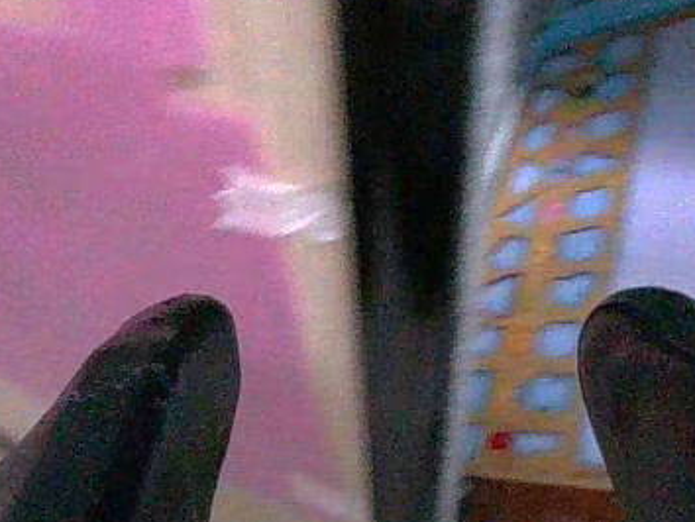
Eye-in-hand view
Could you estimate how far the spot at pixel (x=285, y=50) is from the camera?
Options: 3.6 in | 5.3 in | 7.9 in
7.9 in
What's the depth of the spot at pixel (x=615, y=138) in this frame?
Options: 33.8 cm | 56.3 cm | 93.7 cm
56.3 cm
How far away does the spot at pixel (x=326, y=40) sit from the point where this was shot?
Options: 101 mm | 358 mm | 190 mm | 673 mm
190 mm
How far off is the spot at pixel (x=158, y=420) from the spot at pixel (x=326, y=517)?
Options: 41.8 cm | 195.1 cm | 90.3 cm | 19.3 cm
41.8 cm
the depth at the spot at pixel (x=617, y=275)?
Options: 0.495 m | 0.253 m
0.495 m
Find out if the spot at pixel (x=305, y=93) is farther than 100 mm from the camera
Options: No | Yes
Yes
